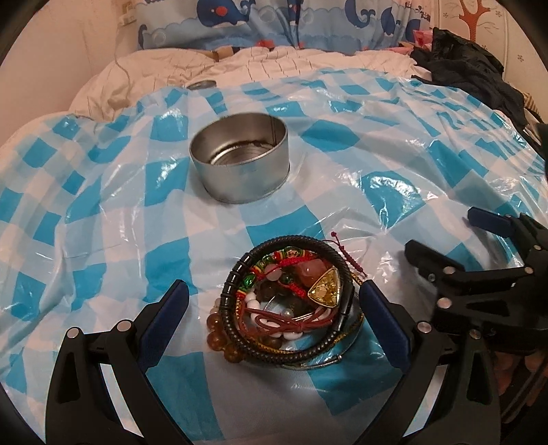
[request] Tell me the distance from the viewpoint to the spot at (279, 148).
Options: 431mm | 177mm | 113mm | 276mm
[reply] 177mm
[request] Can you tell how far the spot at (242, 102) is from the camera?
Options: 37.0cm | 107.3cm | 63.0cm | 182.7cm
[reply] 37.0cm
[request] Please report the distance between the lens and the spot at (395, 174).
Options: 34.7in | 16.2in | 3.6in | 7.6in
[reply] 7.6in
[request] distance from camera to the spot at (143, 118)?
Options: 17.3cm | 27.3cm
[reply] 27.3cm
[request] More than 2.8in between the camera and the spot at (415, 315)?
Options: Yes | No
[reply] Yes
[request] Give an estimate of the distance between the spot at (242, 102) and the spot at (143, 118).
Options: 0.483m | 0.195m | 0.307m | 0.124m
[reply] 0.195m
